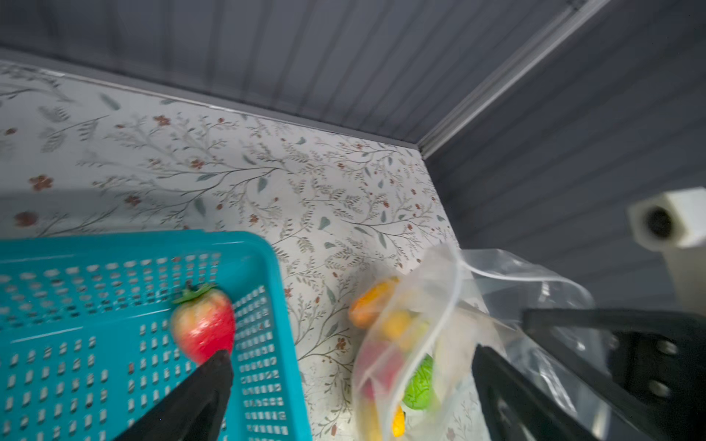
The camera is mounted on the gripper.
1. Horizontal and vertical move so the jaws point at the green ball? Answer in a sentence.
To point right at the green ball, I need to shift 9.1 cm right and 26.0 cm down.
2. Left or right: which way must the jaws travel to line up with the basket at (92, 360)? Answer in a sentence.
Compared with the jaws, the basket is off to the left.
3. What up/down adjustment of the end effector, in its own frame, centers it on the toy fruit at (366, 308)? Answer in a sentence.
The up/down move of the end effector in its own frame that lines it up with the toy fruit at (366, 308) is 17.2 cm down.
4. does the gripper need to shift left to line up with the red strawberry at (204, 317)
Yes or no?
Yes.
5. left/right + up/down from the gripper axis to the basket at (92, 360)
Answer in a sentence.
The alignment correction needed for the basket at (92, 360) in the end effector's frame is 23.9 cm left and 12.2 cm down.
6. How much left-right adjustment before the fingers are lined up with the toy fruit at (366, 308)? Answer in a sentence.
Laterally, the toy fruit at (366, 308) lies away from the gripper tips by 2.2 cm right.
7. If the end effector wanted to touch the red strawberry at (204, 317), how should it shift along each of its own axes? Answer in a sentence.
The TCP reaches the red strawberry at (204, 317) after a tool-frame translation of 14.4 cm left, 10.2 cm down and 11.8 cm forward.
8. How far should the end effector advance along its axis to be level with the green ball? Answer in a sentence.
The approach depth from the fingertips to the green ball is about 14.1 cm.
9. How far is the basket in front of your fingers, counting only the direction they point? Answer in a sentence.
The gripper's remaining advance to be level with the basket is 9.1 cm.
